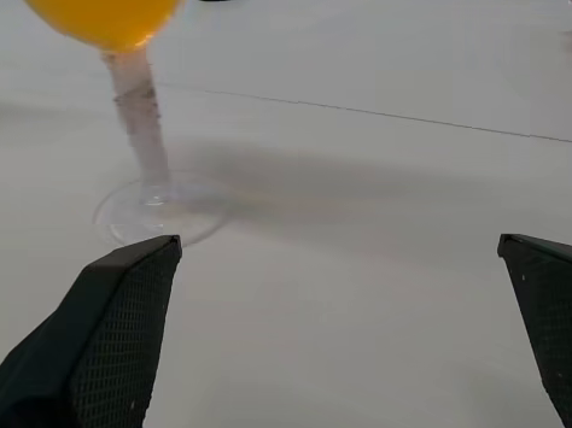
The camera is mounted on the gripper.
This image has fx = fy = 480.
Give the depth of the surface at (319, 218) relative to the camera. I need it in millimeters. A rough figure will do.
229
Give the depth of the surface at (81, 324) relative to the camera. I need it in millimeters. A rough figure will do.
64
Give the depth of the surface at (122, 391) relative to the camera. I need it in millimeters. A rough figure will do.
71
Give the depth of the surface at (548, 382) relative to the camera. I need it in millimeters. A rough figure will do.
84
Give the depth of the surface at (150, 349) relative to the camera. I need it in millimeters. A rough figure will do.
83
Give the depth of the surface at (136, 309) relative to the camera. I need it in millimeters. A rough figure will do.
78
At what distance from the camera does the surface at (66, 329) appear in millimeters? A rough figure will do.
63
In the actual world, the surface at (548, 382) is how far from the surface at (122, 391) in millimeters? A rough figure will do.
72
